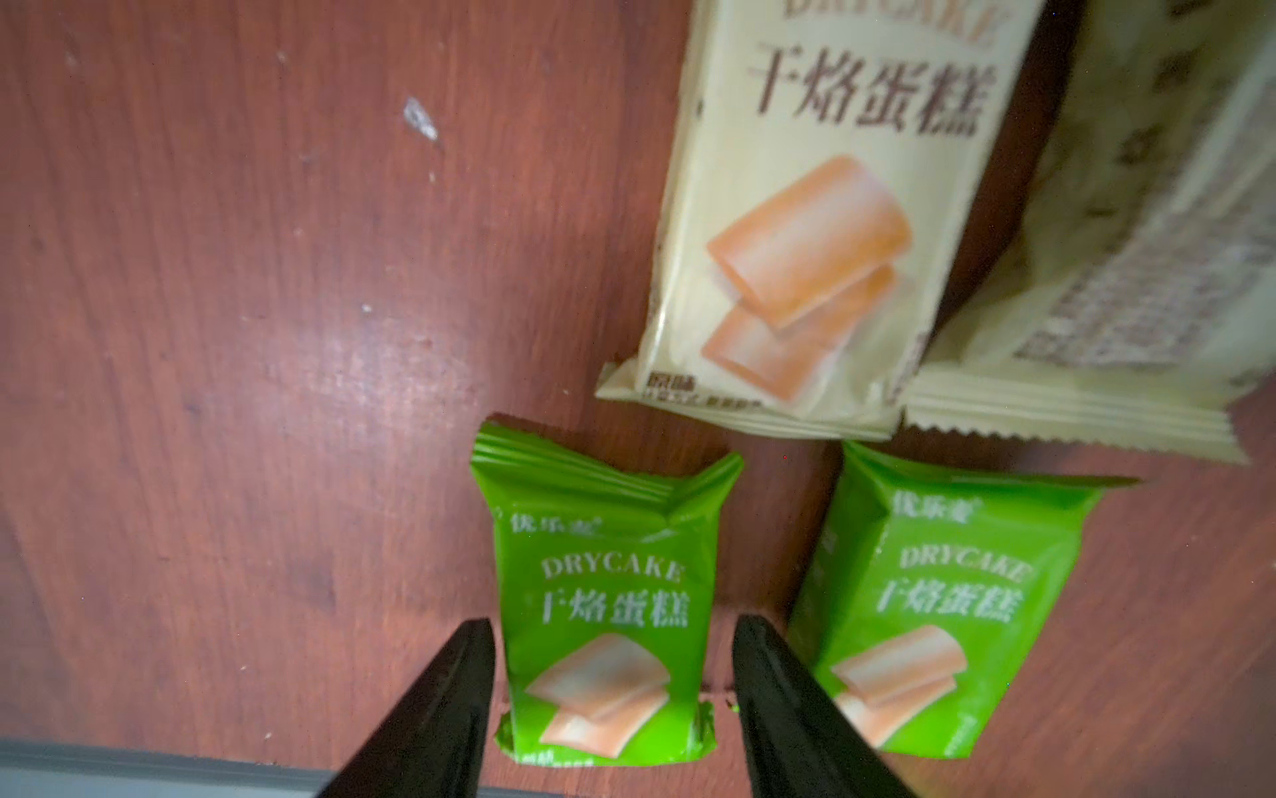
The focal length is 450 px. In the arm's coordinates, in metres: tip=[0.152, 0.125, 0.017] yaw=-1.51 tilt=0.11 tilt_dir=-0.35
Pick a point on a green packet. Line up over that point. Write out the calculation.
Green packet: at (601, 606)
Going straight down, the gripper lands at: (624, 650)
Offset right in the picture ≈ -0.004 m
Offset up in the picture ≈ 0.014 m
Picture right, in the arm's axes = (cos(yaw), sin(yaw)) = (cos(-1.51), sin(-1.51)) = (0.061, -0.998)
Picture up, in the arm's axes = (-sin(yaw), cos(yaw)) = (0.998, 0.061)
Move = offset right × picture right + offset up × picture up = -0.004 × (0.061, -0.998) + 0.014 × (0.998, 0.061) = (0.014, 0.005) m
Goal = tip + move = (0.152, 0.125) + (0.014, 0.005) = (0.166, 0.130) m
Distance to move = √(0.014² + 0.005²) = 0.015 m
Lined up to begin with (within 0.02 m)? 0.015 < 0.02, so yes
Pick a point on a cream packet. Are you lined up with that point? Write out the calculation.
Cream packet: at (814, 227)
Going straight down, the gripper lands at: (624, 650)
Offset right in the picture ≈ 0.026 m
Offset up in the picture ≈ 0.079 m
Picture right, in the arm's axes = (cos(yaw), sin(yaw)) = (cos(-1.51), sin(-1.51)) = (0.061, -0.998)
Picture up, in the arm's axes = (-sin(yaw), cos(yaw)) = (0.998, 0.061)
Move = offset right × picture right + offset up × picture up = 0.026 × (0.061, -0.998) + 0.079 × (0.998, 0.061) = (0.080, -0.021) m
Goal = tip + move = (0.152, 0.125) + (0.080, -0.021) = (0.232, 0.104) m
Distance to move = √(0.080² + (-0.021)²) = 0.083 m
Lined up (within 0.02 m)? 0.083 ≥ 0.02, so no
